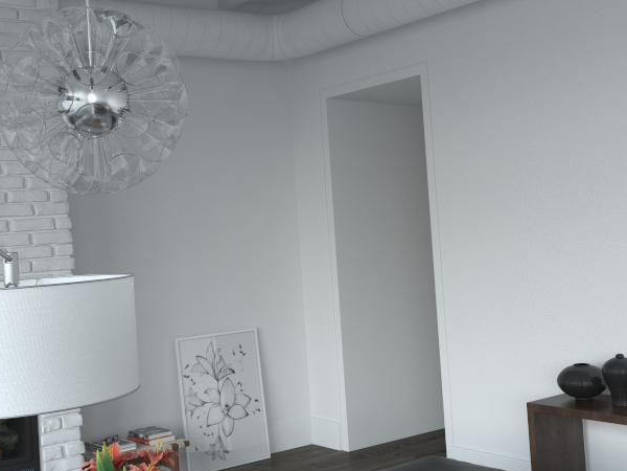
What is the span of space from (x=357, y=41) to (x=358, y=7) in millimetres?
695

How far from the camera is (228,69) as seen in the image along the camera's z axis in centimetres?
642

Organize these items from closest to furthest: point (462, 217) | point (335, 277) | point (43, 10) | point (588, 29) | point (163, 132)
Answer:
point (163, 132)
point (588, 29)
point (43, 10)
point (462, 217)
point (335, 277)

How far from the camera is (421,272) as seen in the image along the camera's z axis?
6917 millimetres

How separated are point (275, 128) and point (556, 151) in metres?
2.36

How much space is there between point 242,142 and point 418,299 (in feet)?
5.73

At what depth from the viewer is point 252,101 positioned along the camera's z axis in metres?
6.53

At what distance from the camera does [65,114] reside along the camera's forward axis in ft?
8.54

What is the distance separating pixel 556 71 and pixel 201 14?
2.24 m

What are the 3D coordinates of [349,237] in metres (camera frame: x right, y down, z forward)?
(0.25, 0.01, 6.51)

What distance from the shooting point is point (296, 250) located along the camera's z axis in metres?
6.72

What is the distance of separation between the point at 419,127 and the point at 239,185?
4.87ft

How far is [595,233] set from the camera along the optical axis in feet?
15.5

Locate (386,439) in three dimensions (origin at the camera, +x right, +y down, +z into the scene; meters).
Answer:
(0.51, 1.44, 6.65)

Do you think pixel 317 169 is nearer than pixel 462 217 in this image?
No

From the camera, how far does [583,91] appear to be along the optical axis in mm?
4741

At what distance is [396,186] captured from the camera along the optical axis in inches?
268

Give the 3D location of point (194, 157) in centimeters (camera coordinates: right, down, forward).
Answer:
(-80, -53, 624)

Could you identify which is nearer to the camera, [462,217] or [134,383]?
[134,383]

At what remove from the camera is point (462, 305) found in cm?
550

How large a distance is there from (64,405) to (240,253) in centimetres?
495

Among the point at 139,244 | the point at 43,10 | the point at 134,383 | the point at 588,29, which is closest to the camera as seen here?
the point at 134,383

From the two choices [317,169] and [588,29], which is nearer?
[588,29]
